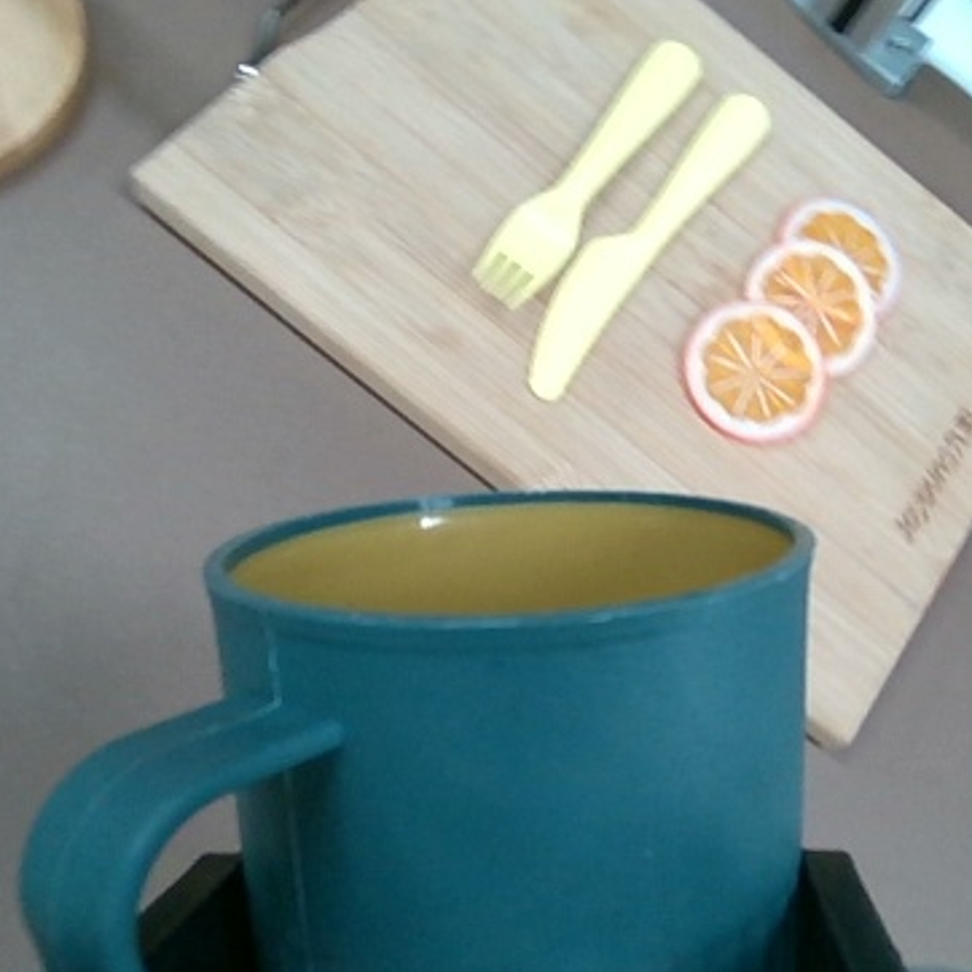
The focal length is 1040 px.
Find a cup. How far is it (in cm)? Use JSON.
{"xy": [506, 729], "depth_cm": 10.6}
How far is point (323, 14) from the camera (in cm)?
42.1
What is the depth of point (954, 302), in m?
0.456
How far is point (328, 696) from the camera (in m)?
0.108
